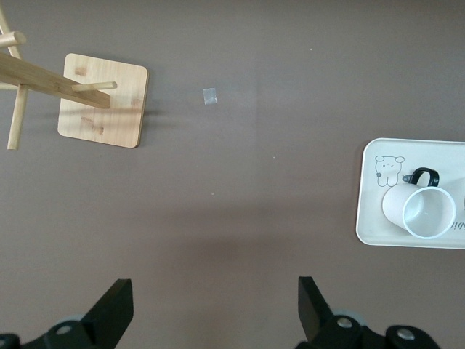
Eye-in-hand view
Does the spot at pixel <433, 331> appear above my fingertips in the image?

no

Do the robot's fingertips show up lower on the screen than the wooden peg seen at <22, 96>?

yes

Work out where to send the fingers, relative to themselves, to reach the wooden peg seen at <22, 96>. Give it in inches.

left: 9.2; up: 5.6; forward: 6.6

